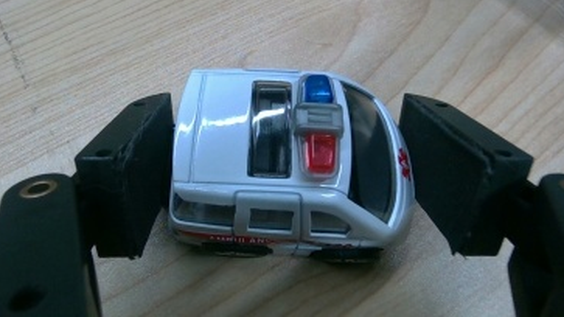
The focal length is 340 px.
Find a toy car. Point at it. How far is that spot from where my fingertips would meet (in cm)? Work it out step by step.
Where the fingertips would meet: at (280, 115), depth: about 10.8 cm
Toy car: at (291, 173), depth: about 7.8 cm
Forward = object depth - fingertip depth = 7.8 - 10.8 = -3.0 cm
Right of the fingertips: about 0.1 cm
Down from the fingertips: about 1.5 cm
Total distance = sqrt(forward^2 + right^2 + down^2) = sqrt((-3.0)^2 + 0.1^2 + 1.5^2) = 3.4 cm
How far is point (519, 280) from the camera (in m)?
0.065
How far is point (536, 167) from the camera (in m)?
0.106
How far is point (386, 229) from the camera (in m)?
0.079
